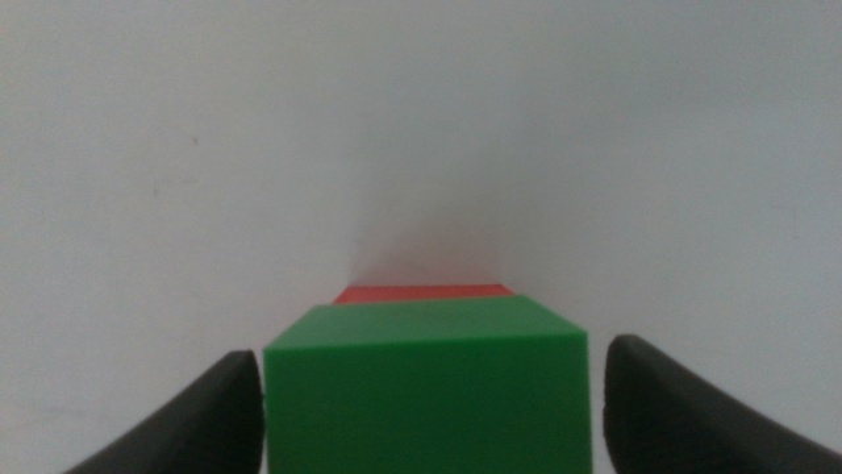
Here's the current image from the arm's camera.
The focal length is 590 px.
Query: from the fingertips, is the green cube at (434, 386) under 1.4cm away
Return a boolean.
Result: false
